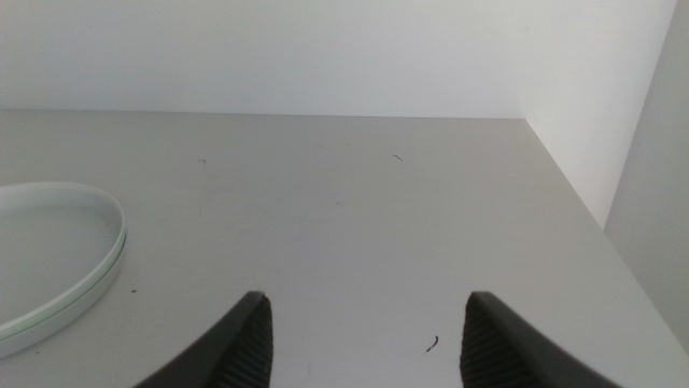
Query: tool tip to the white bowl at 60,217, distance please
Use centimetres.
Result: roughly 40.4 centimetres
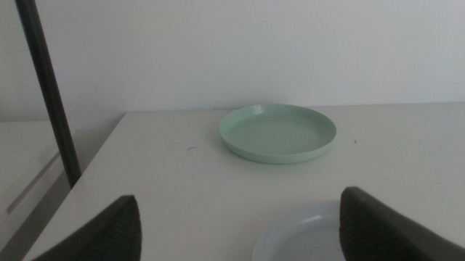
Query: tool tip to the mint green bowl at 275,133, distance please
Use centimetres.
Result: roughly 43.6 centimetres
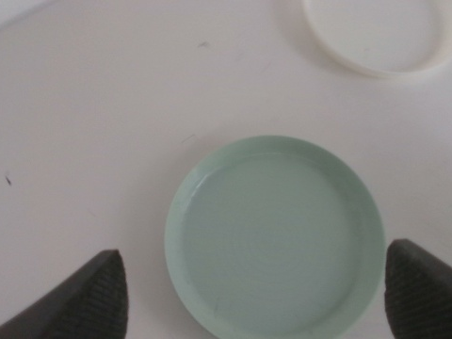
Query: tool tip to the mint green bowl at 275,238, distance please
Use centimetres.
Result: roughly 26.5 centimetres
